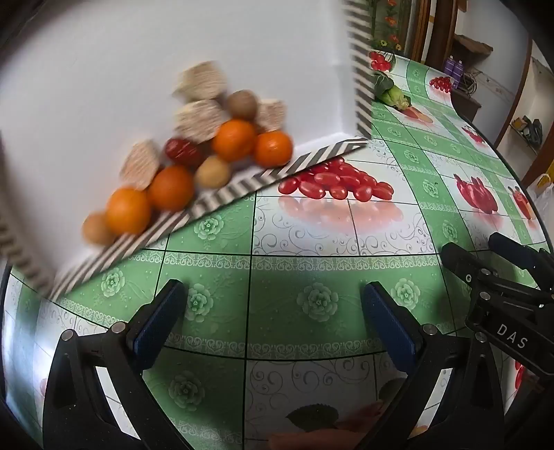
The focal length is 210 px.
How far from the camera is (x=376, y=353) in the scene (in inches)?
3.56

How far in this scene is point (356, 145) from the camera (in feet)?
0.610

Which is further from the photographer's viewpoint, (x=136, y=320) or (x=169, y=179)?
(x=169, y=179)

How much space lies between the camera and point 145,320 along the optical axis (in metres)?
0.070

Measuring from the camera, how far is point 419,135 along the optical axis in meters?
0.226

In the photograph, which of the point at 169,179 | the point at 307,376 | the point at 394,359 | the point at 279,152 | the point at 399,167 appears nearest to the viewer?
the point at 394,359

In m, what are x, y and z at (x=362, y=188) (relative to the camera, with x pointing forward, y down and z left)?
(0.159, -0.030, -0.071)

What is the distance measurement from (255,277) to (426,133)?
1.016 ft

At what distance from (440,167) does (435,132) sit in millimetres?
117

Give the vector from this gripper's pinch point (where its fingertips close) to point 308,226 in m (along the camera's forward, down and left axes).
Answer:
(0.008, -0.035, -0.022)

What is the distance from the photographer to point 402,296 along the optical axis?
0.359 feet

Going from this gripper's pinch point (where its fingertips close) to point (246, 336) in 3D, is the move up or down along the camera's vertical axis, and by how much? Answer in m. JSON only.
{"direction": "down", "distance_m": 0.022}

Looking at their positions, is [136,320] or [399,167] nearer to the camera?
[136,320]

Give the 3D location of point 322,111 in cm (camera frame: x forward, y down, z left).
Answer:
(16.8, -10.2, -4.3)

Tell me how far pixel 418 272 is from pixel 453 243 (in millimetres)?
36

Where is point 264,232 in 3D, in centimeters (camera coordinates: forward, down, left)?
(13.6, 0.4, 0.7)

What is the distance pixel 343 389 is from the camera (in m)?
0.080

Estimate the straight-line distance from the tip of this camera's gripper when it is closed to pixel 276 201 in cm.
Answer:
5.6

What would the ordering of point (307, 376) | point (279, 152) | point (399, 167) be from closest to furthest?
point (307, 376) < point (279, 152) < point (399, 167)

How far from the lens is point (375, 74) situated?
10.46 inches

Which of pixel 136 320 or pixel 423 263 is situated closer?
pixel 136 320

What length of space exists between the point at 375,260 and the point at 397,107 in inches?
11.82

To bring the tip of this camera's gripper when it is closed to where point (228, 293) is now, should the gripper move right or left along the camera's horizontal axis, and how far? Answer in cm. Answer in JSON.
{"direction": "left", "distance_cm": 2.6}

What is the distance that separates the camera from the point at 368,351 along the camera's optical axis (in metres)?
0.092

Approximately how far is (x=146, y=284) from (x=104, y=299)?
1.51 inches

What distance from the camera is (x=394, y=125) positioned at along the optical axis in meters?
0.235

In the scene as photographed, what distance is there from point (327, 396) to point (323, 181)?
0.480 ft
